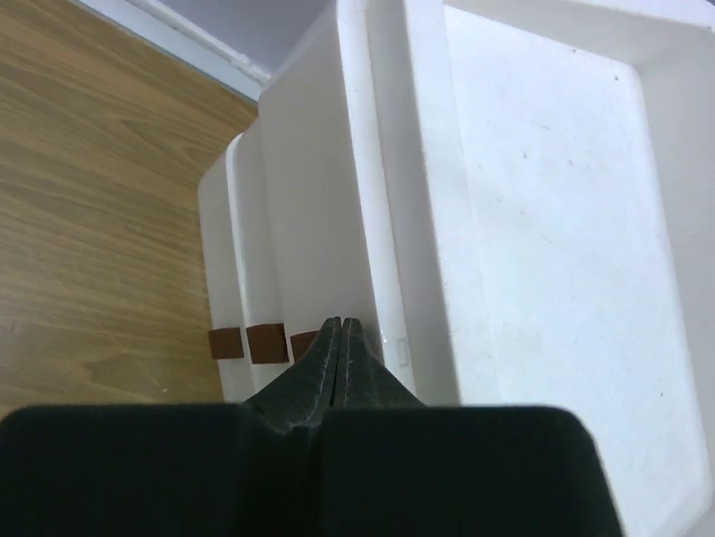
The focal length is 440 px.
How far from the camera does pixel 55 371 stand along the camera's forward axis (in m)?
0.278

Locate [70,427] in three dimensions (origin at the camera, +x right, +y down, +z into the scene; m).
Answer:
(-0.022, 0.012, 0.033)

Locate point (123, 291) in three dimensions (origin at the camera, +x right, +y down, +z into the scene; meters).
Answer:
(-0.166, 0.014, 0.305)

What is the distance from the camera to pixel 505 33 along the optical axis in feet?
0.584

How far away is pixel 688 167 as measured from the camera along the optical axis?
0.224 meters

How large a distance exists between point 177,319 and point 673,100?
0.337 meters

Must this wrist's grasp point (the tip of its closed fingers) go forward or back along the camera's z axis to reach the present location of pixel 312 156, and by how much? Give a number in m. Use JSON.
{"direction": "forward", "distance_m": 0.020}

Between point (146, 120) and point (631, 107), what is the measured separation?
1.047 feet

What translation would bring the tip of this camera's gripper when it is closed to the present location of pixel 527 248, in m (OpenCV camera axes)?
(0.070, -0.028, 0.019)

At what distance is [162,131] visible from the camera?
33.1 cm

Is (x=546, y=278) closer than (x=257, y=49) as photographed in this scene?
Yes

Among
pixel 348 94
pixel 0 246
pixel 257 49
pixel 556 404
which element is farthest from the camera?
pixel 257 49

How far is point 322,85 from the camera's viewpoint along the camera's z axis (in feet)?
0.516

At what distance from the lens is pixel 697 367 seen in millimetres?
225

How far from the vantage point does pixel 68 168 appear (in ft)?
0.967

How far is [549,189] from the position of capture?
180 mm

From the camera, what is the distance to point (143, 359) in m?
0.307

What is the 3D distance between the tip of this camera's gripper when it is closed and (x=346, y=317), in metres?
0.010

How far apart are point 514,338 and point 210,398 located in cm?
24.9

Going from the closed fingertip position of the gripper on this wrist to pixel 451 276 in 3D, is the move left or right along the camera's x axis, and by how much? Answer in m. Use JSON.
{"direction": "right", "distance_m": 0.034}

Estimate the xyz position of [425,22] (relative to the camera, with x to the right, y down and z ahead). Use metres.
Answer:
(0.021, -0.080, 0.140)

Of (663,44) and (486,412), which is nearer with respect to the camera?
(486,412)

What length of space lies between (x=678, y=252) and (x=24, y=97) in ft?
1.335

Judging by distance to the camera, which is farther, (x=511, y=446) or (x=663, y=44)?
(x=663, y=44)

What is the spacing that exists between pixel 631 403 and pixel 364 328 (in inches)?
5.36

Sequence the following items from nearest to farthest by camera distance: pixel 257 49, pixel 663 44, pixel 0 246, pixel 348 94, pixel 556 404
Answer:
pixel 348 94 < pixel 556 404 < pixel 663 44 < pixel 0 246 < pixel 257 49

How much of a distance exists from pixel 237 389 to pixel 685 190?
0.293 metres
